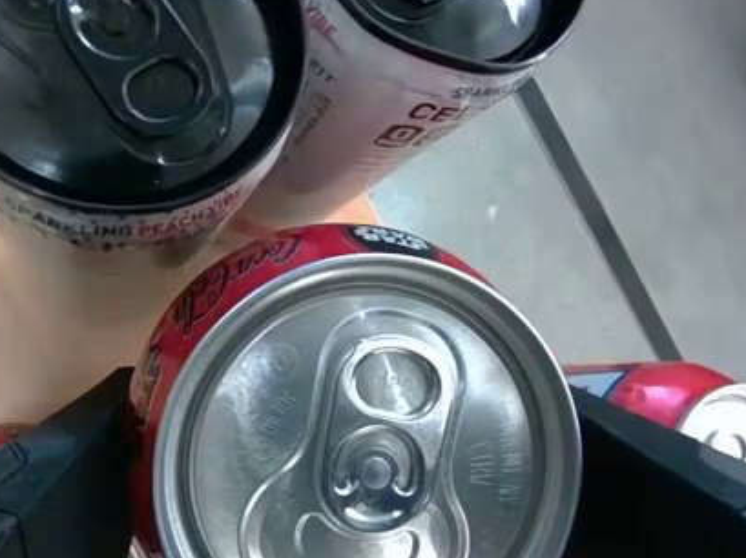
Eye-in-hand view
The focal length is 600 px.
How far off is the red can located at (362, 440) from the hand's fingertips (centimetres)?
~3.5 centimetres
